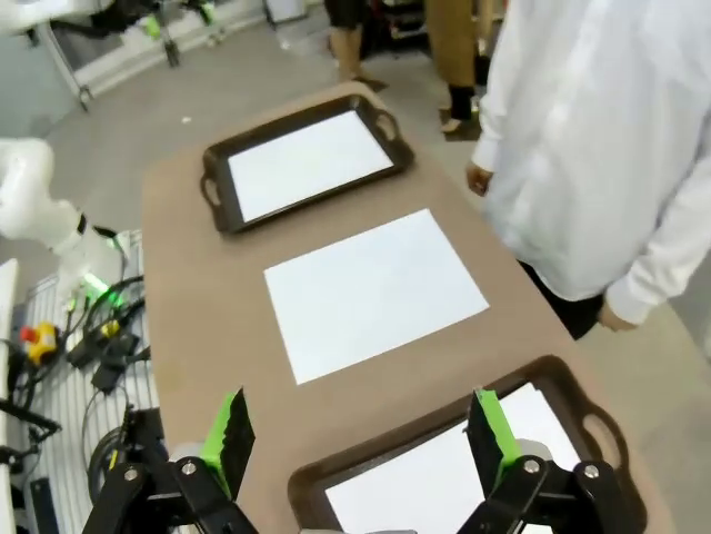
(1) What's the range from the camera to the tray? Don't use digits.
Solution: Forty-seven centimetres
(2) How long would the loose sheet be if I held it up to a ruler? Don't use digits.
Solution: Thirty centimetres
